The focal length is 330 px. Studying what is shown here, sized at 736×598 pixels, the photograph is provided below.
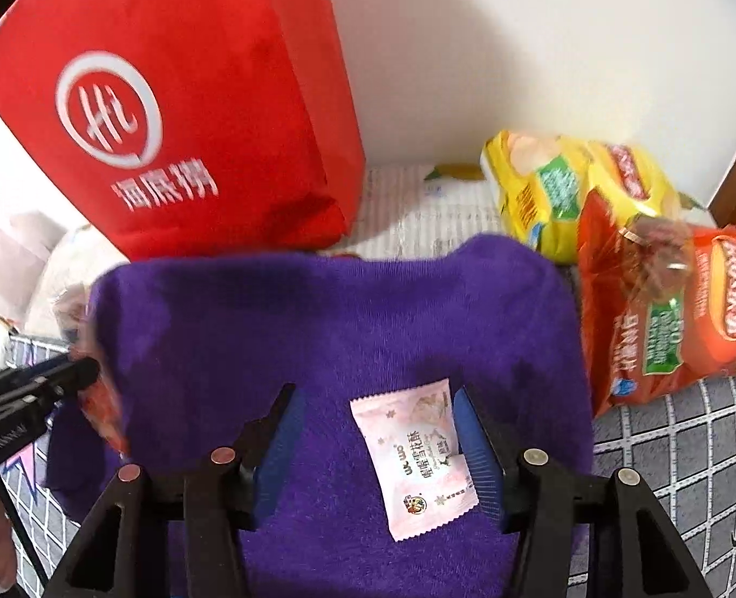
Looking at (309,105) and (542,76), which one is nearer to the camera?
(309,105)

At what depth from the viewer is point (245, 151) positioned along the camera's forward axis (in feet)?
0.508

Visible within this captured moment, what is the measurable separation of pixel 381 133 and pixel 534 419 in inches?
9.82

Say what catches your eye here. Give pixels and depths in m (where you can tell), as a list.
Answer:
- orange chip bag (686, 318)
- yellow chip bag (562, 188): 0.173 m
- purple towel (319, 328): 0.199 m
- small pink snack packet (416, 458): 0.143 m

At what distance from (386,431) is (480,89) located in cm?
26.0

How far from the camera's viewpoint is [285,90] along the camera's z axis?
0.126m

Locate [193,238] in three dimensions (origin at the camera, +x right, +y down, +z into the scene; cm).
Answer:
(-13.0, -4.5, 22.1)

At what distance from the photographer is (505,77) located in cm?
20.8

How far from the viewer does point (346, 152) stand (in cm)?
21.4

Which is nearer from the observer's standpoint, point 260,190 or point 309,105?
point 309,105

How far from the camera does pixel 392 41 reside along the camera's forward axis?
195 mm

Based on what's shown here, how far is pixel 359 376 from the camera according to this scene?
0.184 metres

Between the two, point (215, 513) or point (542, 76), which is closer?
point (215, 513)

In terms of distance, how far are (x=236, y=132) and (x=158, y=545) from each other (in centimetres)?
17.1

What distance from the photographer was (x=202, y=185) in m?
0.174

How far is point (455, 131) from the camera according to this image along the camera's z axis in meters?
0.258

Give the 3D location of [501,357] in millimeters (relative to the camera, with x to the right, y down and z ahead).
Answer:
(69, 30, 161)

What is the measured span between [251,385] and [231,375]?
0.016 m
